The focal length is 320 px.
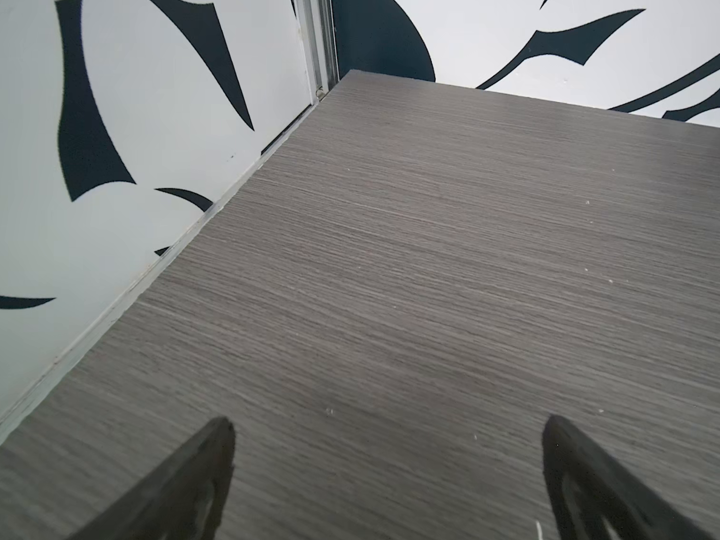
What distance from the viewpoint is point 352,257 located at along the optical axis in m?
0.23

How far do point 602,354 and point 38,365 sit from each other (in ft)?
1.22

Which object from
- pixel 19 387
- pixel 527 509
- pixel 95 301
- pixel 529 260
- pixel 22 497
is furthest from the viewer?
pixel 95 301

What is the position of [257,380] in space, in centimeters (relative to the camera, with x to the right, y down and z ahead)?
(-5.5, 5.6, 17.8)

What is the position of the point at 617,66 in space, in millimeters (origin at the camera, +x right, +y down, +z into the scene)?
(289, -213, 332)

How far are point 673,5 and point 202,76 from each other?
0.46m

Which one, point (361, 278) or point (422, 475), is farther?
point (361, 278)

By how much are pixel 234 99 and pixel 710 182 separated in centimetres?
46.1

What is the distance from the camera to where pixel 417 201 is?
0.26 metres

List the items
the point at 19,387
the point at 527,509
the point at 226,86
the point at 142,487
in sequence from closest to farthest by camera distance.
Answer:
the point at 142,487, the point at 527,509, the point at 19,387, the point at 226,86

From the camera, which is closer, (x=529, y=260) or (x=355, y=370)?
(x=355, y=370)

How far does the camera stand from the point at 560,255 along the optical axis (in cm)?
21.6

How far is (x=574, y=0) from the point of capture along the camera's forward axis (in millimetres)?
314

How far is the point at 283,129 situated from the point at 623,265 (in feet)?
1.30

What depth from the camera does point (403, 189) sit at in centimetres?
27.0

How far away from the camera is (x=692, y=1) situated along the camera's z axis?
280mm

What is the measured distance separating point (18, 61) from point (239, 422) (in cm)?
23.3

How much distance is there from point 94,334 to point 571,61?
540 millimetres

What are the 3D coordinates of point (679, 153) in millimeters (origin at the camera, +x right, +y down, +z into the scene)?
(310, -105, 286)

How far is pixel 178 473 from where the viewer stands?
0.07m

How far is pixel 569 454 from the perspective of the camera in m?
0.08

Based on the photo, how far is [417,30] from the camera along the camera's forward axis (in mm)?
387

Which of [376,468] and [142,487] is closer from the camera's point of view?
[142,487]
